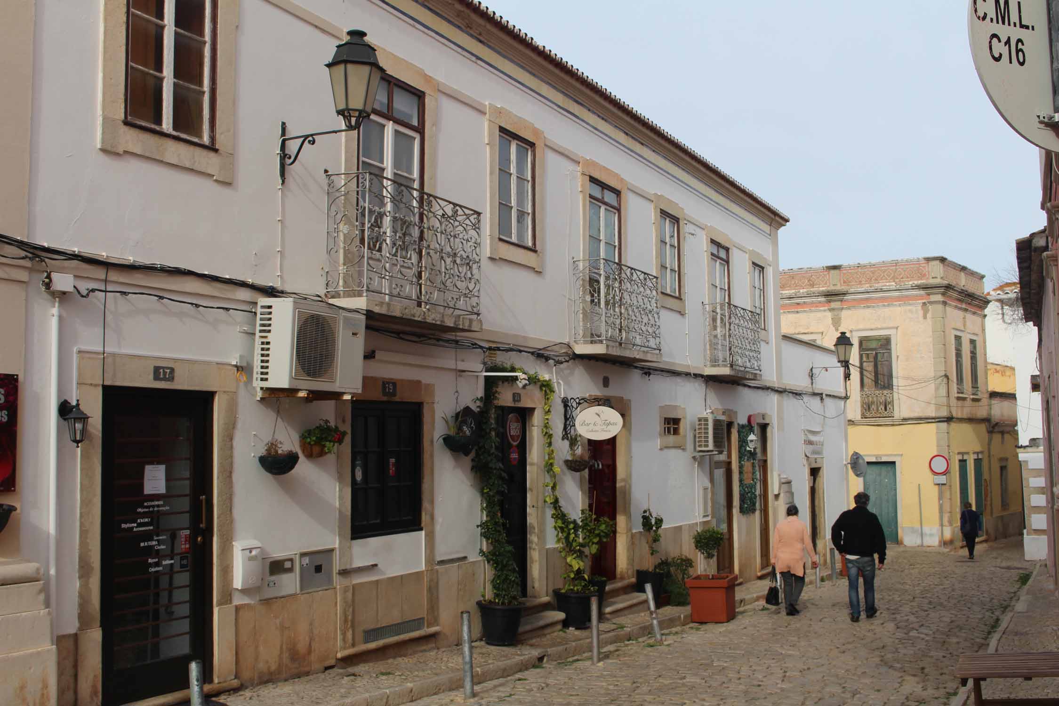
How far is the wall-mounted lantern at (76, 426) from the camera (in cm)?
675.4
